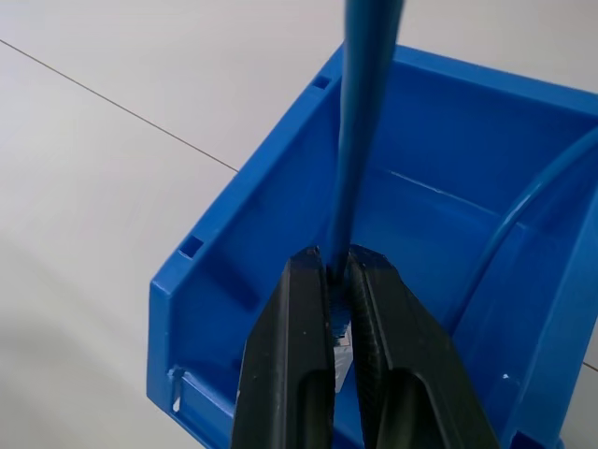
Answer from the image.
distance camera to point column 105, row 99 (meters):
0.359
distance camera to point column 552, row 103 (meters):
0.148
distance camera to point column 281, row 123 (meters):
0.165
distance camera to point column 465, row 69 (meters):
0.165
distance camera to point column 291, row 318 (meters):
0.065
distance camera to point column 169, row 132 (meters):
0.322
